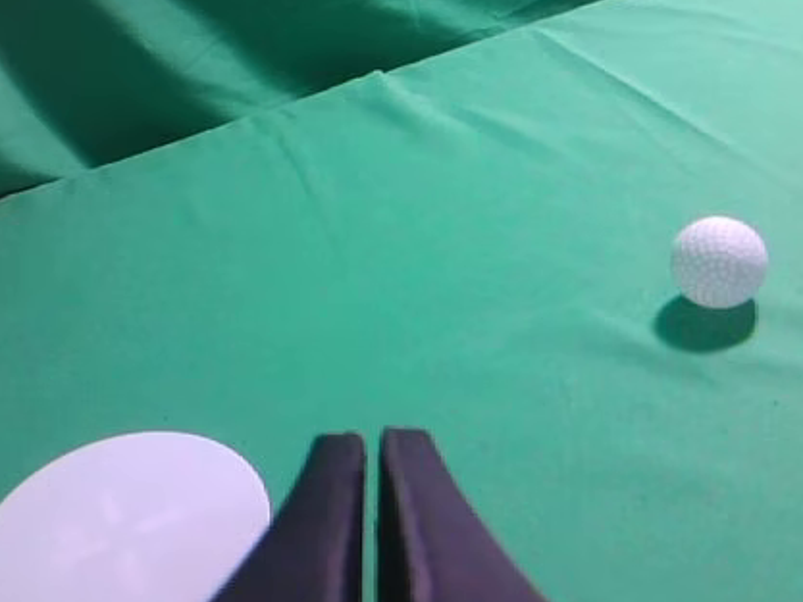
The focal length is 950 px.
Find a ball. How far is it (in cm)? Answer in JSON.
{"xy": [719, 258], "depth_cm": 40.4}
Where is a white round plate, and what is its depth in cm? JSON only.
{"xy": [120, 537], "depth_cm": 38.3}
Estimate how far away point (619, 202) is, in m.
0.519
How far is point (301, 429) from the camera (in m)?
0.424
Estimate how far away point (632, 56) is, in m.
0.677
